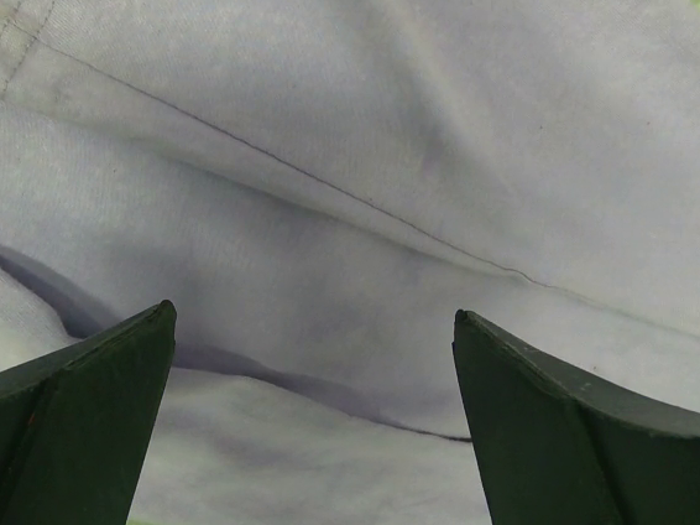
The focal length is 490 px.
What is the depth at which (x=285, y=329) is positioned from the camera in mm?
184

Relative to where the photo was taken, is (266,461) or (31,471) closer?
(31,471)

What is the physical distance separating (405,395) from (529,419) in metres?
0.119

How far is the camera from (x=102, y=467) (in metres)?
0.102

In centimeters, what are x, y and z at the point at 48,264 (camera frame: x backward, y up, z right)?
(-15.3, -0.1, -9.8)

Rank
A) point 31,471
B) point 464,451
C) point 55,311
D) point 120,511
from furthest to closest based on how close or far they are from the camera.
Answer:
point 464,451, point 55,311, point 120,511, point 31,471

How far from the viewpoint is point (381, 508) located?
22.6 centimetres

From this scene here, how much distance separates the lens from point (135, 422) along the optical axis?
11.9cm

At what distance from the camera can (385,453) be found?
21.6cm

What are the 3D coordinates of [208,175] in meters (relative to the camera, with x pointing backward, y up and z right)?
(-0.158, 0.029, -0.047)

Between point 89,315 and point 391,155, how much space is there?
0.119m

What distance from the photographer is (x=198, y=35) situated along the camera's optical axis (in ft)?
0.470

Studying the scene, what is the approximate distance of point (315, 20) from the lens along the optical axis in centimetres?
15.1

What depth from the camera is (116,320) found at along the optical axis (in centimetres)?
16.6

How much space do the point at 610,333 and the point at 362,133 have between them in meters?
0.152

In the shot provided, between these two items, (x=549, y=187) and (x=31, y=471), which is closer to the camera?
(x=31, y=471)

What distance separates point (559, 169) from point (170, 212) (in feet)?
0.482

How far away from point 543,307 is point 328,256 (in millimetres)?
100

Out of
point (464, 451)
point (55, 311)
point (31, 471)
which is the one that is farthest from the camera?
point (464, 451)

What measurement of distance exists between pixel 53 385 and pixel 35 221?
0.086m

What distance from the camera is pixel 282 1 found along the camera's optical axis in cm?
14.6

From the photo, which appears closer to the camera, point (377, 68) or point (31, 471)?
point (31, 471)

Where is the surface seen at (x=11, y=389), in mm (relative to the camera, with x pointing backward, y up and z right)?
(-80, -22, -58)
